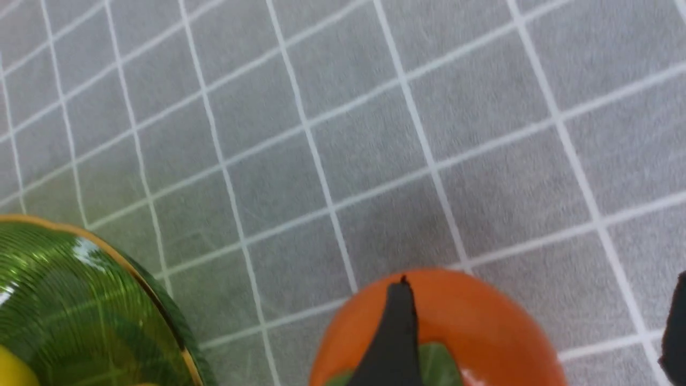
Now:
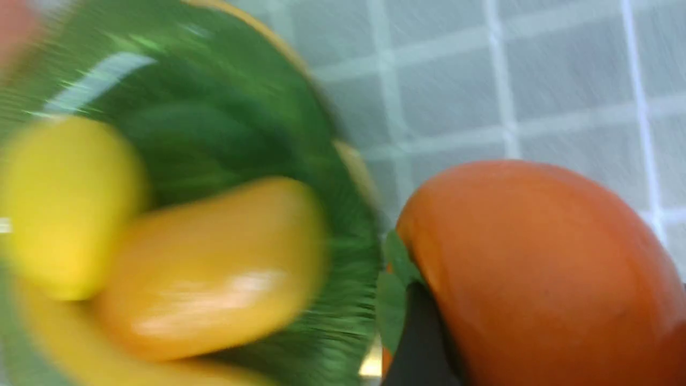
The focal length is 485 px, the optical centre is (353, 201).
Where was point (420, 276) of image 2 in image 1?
moved
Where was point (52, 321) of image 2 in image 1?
out of view
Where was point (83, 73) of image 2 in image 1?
out of view
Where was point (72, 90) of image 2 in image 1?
out of view
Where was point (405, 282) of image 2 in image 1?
moved
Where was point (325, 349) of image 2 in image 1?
out of view
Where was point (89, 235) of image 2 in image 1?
out of view
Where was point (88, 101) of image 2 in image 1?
out of view
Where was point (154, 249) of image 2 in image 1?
out of view
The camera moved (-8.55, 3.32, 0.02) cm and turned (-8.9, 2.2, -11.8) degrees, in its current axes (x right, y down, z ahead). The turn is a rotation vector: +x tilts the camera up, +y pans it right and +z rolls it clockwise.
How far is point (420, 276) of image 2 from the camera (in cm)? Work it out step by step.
Same point in image 1: it moved, so can't triangulate
Estimated depth ≈ 11.0 cm
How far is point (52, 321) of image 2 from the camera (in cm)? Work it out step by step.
Same point in image 1: out of view, so can't triangulate
Estimated depth ≈ 23.9 cm
